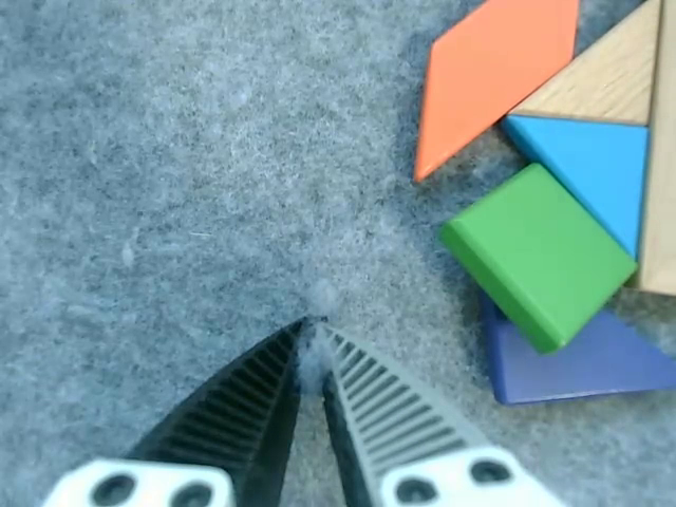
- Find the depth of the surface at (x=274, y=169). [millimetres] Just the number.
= 132
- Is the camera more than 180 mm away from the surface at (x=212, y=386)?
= No.
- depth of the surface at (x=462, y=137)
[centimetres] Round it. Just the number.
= 12
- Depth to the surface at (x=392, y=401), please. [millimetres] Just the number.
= 94
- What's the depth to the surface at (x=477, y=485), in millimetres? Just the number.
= 73
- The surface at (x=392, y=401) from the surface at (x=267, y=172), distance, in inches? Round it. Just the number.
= 3
